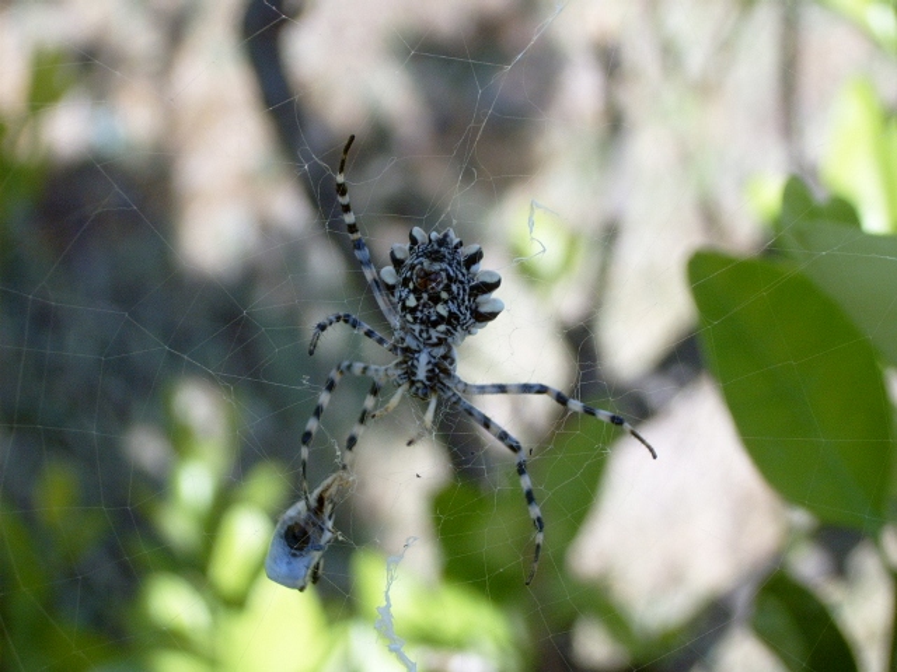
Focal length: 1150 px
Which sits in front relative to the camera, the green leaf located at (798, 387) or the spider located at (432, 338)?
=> The green leaf is in front.
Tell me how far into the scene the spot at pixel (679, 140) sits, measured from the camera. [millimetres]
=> 214 millimetres or so.
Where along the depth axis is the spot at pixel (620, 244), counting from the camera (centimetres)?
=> Somewhere near 21.2 centimetres.
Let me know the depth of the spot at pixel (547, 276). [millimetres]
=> The depth is 181 millimetres.
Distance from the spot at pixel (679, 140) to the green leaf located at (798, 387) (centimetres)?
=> ~9.2 centimetres
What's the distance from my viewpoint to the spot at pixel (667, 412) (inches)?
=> The camera is 7.9 inches from the spot at pixel (667, 412).
